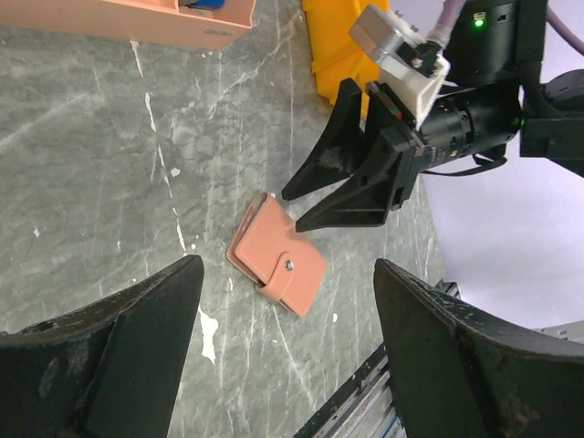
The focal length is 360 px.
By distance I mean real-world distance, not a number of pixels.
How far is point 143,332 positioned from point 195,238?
192 millimetres

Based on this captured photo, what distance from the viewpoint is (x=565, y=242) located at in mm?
648

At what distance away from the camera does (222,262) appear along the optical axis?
30.1 cm

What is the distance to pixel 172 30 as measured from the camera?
279 mm

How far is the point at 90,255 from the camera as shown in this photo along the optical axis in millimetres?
222

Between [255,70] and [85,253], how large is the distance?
25.5cm

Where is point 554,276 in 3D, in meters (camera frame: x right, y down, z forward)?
(0.499, 0.105, 0.670)

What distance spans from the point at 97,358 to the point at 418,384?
86mm

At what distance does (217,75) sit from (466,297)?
0.703 m

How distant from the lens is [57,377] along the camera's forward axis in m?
0.062

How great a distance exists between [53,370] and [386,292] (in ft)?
0.348

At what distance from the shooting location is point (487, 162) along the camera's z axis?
1.064 ft

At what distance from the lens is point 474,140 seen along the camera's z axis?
0.294m

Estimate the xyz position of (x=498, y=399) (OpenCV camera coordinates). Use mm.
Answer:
(40, 34, 68)

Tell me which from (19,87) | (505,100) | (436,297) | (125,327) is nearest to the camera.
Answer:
(125,327)

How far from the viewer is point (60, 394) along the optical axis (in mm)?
63

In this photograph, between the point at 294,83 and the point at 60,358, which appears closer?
the point at 60,358

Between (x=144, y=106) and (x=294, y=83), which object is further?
(x=294, y=83)

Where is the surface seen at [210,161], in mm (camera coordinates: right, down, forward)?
(-70, -52, 310)

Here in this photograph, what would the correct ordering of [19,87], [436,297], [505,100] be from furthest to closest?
[505,100] > [19,87] > [436,297]

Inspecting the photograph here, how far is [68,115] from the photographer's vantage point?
0.742 ft

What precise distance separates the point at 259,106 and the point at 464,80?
0.194 meters

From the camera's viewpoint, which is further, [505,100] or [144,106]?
[505,100]
